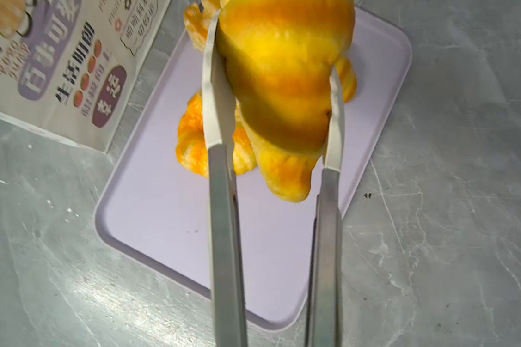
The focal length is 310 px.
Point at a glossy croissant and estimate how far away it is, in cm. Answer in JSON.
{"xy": [284, 1], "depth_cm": 11.3}
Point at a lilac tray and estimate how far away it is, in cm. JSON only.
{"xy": [151, 213], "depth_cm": 37.9}
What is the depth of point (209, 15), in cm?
35.8
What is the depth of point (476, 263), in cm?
38.1
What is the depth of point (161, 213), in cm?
37.9
